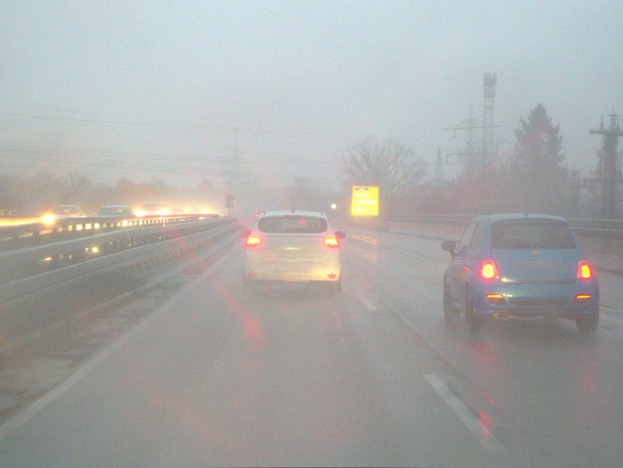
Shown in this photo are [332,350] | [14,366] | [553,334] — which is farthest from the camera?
[332,350]

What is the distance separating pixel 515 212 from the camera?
15.4 metres

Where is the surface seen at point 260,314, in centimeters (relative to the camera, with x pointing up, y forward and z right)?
(-131, 2201, -84)

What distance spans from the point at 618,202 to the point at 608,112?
1.05 m

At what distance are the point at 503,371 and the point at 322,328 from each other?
273 inches

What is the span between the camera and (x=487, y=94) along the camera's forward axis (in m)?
15.5

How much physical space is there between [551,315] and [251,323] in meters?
7.56

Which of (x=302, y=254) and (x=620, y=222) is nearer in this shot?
(x=620, y=222)

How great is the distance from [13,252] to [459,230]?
31.9 feet

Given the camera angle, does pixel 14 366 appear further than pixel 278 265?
No

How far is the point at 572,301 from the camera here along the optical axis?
15248 mm

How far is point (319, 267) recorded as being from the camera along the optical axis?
22074mm

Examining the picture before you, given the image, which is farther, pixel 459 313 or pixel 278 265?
pixel 278 265

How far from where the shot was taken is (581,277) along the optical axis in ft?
50.2

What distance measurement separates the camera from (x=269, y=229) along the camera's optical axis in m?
22.1

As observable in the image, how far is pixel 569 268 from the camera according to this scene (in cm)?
1531

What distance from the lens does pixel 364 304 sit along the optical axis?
21916 millimetres

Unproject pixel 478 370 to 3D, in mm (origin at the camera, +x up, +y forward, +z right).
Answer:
(-1549, 15282, 1912)

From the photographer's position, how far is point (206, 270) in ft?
71.7

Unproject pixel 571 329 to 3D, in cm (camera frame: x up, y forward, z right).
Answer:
(-108, 1525, 297)

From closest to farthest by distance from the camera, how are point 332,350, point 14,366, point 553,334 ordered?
point 14,366 < point 553,334 < point 332,350

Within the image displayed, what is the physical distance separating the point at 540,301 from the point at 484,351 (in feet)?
2.81

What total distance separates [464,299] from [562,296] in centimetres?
111
